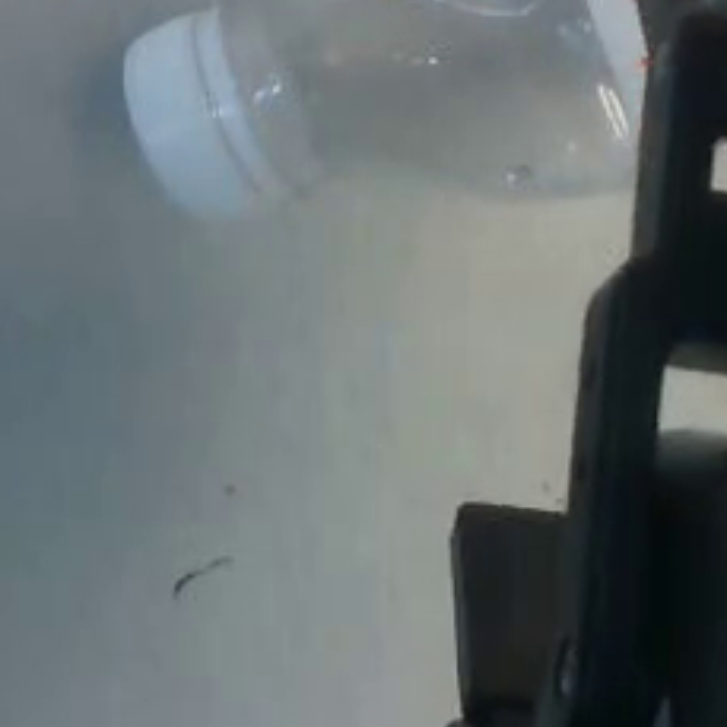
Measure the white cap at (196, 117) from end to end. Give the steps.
True size ≈ 3.1 cm
Edge pixels: (160, 25), (236, 217)
Size in the image = √((236 - 160)² + (217 - 25)²) = 206 px
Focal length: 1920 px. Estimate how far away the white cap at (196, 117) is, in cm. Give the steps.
Depth = focal length · true size / size in the image = 1920 · 3.1 / 206 = 28.9 cm
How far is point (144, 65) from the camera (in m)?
0.298
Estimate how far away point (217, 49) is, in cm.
29.3
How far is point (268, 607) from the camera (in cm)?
41.8
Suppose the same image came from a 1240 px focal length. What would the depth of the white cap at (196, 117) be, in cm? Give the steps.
Depth = focal length · true size / size in the image = 1240 · 3.1 / 206 = 18.7 cm
